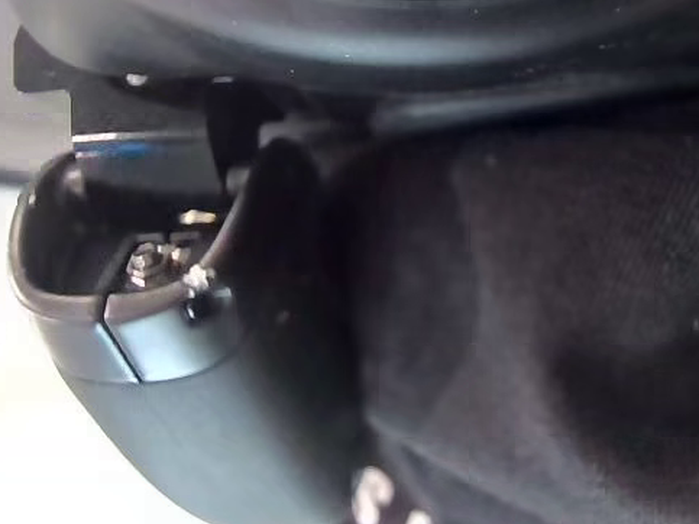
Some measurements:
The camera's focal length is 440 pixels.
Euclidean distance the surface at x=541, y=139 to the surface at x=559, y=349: 1.4 inches.
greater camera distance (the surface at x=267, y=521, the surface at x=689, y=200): The surface at x=267, y=521.
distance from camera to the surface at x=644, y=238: 2.6 inches.
